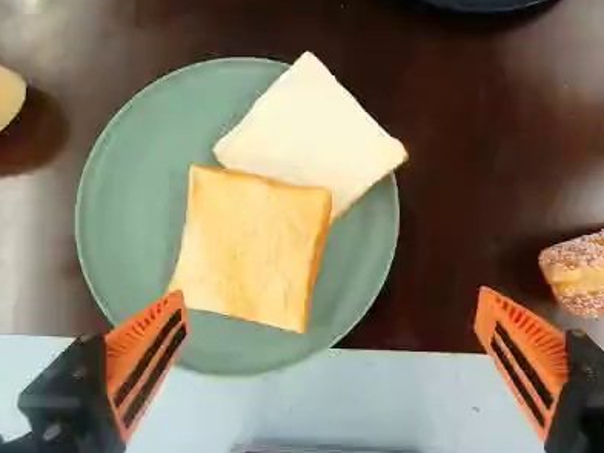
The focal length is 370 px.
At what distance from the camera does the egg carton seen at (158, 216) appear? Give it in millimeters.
not visible

